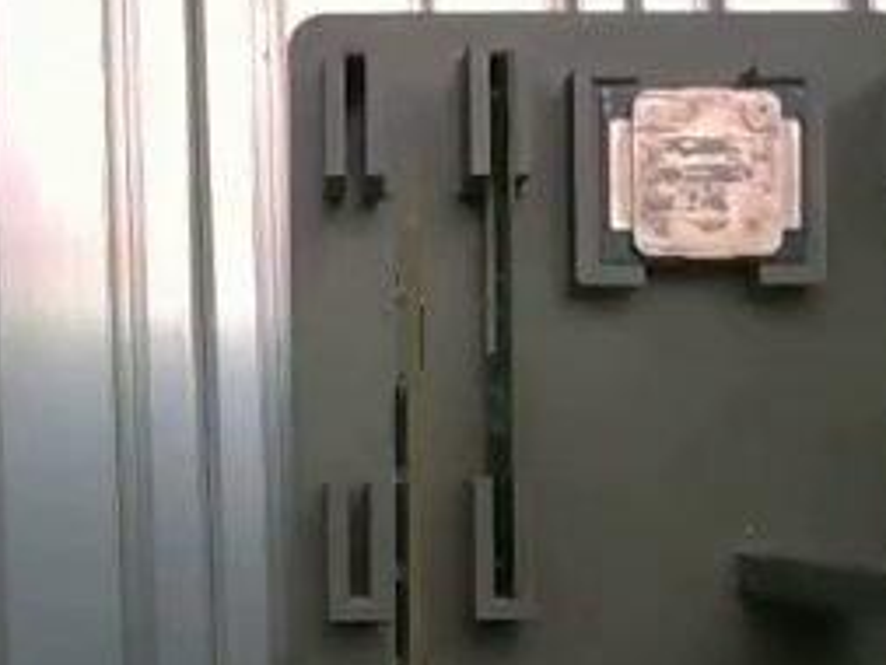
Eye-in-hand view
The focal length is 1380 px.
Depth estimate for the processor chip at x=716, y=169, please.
348 mm
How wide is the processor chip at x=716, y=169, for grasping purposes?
41 mm
